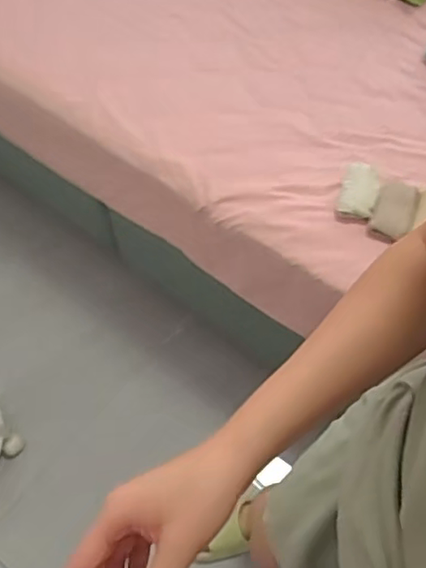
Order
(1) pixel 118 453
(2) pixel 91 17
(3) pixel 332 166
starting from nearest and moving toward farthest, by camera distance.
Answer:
1. (3) pixel 332 166
2. (2) pixel 91 17
3. (1) pixel 118 453

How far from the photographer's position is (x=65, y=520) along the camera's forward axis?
1.417 m

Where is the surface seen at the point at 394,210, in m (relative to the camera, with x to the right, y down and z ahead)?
(0.299, -0.121, 0.983)

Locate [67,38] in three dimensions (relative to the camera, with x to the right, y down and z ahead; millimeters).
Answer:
(-304, -514, 1256)

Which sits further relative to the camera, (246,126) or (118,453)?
(118,453)

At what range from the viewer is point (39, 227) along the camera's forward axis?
164.0cm

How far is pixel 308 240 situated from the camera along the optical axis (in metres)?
0.996

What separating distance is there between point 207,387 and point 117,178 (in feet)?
1.906

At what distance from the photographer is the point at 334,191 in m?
1.037

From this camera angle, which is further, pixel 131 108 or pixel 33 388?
pixel 33 388

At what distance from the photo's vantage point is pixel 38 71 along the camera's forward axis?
115.1 cm

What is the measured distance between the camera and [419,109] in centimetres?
112.7

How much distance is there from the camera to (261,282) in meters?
1.096

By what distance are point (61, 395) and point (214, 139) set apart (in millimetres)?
699

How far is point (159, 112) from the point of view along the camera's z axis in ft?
3.650

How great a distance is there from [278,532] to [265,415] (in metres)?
0.424

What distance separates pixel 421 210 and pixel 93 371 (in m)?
0.853

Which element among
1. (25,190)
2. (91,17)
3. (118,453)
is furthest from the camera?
(25,190)

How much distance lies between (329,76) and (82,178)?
0.570m

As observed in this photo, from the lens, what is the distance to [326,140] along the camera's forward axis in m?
1.088

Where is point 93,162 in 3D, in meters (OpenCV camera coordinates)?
(-0.242, -0.248, 1.238)

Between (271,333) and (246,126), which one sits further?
(271,333)

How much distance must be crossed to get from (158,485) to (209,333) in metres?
1.140
